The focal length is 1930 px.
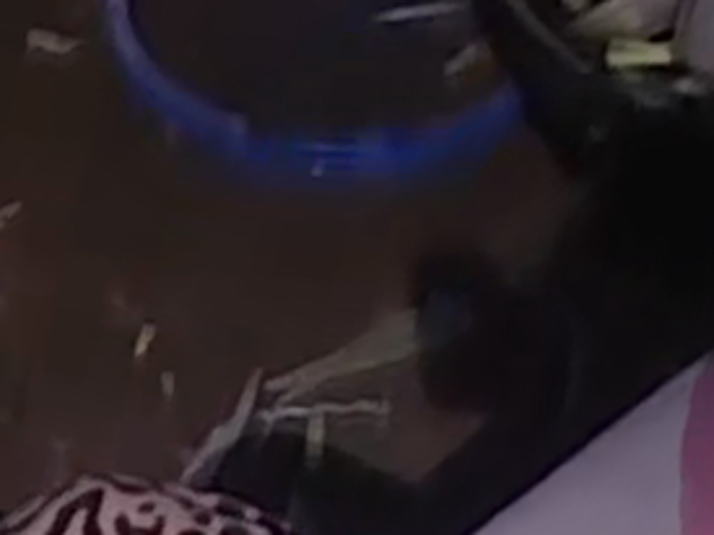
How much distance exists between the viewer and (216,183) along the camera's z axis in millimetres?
1129

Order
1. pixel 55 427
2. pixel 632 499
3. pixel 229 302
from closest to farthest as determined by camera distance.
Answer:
pixel 632 499, pixel 55 427, pixel 229 302

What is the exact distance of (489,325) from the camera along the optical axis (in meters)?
1.03

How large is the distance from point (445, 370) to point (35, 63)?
364 mm

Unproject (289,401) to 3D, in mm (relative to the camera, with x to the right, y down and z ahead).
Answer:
(-35, 69, 1000)

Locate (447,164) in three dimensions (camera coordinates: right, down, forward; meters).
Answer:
(0.053, -0.061, 1.147)

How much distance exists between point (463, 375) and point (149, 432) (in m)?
0.17

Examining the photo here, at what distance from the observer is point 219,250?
1109 mm

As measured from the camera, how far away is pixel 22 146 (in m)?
1.12

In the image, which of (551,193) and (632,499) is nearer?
(632,499)

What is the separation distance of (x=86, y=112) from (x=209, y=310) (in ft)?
0.54

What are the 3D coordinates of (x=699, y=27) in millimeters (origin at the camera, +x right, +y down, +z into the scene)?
(168, -118, 966)

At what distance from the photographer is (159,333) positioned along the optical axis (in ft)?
3.42

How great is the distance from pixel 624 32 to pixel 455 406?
8.82 inches

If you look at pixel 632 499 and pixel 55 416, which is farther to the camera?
pixel 55 416

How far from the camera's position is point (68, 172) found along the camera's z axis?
43.84 inches

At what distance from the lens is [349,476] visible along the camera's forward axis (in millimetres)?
979

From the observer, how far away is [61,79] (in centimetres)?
118.9

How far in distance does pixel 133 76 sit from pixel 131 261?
0.14 metres

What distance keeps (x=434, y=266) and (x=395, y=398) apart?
15.3cm

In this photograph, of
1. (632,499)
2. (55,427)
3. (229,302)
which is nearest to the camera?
(632,499)

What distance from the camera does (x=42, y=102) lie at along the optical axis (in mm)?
1162

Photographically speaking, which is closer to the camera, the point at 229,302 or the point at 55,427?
the point at 55,427
